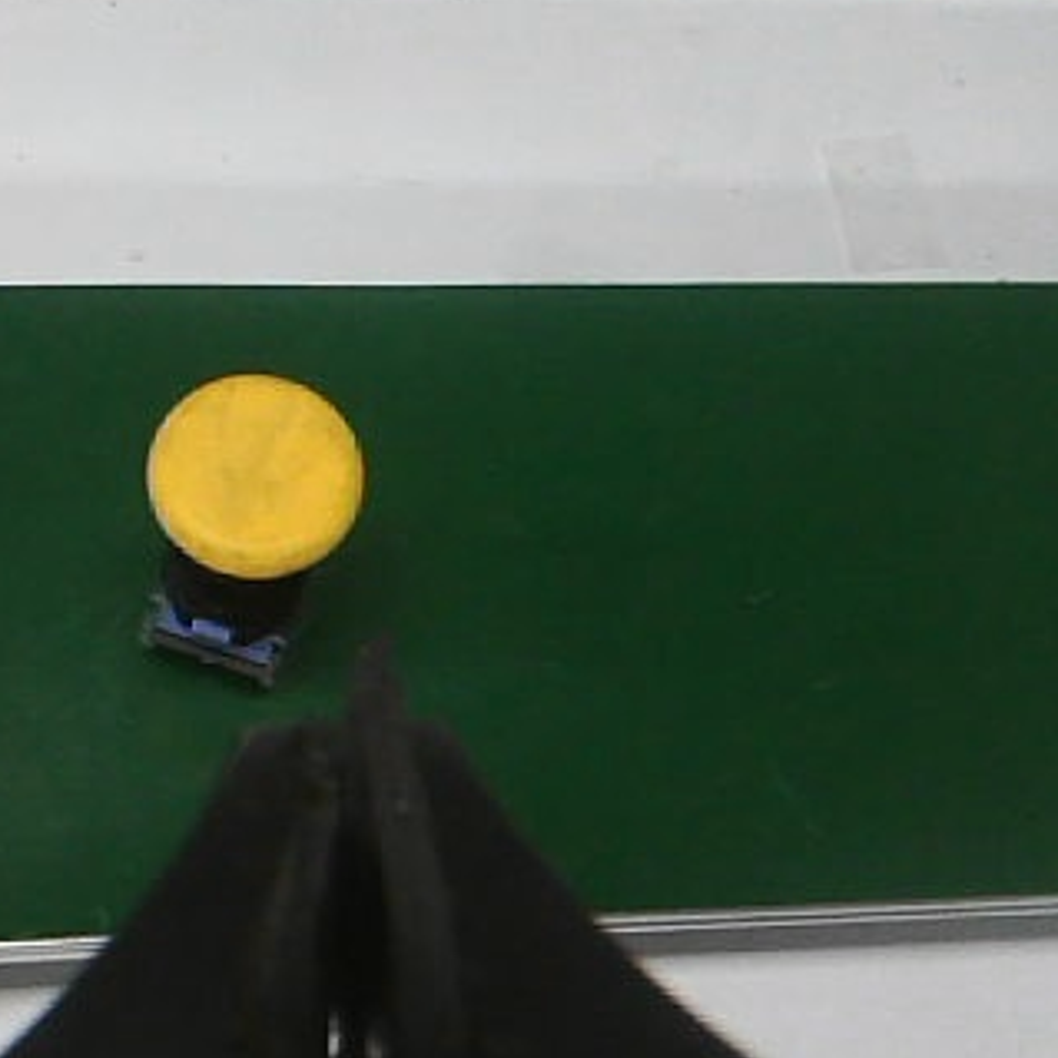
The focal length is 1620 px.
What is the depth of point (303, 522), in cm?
29.2
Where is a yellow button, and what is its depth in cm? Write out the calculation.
Pixel: (250, 469)
Endpoints: (147, 477), (363, 477)
Size in pixels = 363 − 147 = 216 px
Real size ≈ 3.9 cm
Distance from the camera = focal length × real size / size in pixels = 1620 × 3.9 / 216 = 29.2 cm
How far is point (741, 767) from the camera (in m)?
0.347
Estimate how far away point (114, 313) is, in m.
0.378
